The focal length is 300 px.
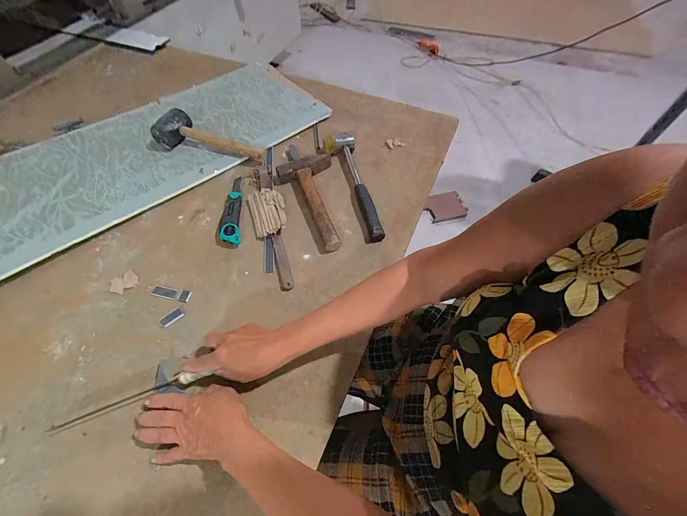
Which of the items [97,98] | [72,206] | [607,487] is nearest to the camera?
[607,487]

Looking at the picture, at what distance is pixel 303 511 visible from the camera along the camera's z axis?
0.279 meters

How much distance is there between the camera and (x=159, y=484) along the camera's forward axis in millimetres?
388

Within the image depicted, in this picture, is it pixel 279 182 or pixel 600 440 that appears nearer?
pixel 600 440

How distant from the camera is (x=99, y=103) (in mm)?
833

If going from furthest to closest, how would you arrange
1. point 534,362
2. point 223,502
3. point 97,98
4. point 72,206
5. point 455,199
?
point 455,199
point 97,98
point 72,206
point 223,502
point 534,362

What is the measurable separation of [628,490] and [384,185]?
57.3cm

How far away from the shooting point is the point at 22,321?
0.495 m

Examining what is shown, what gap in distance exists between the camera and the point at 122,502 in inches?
14.91

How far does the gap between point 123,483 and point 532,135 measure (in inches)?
74.57

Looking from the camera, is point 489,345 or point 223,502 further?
point 223,502

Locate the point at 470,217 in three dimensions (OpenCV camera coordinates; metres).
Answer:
(0.549, -0.173, 1.303)

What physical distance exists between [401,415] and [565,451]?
8.52 inches

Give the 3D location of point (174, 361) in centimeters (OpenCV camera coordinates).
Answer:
(-26.0, 15.9, 46.3)

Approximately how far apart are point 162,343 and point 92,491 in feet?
0.628

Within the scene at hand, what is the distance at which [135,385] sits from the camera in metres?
0.445

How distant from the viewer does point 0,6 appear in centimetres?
98.5

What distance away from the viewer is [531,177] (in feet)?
4.614

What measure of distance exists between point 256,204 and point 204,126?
0.301 meters

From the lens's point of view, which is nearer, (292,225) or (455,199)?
(292,225)

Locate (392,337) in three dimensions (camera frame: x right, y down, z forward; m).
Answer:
(0.078, 0.125, 0.477)

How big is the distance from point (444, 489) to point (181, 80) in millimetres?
1203

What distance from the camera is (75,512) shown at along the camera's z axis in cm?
37.4
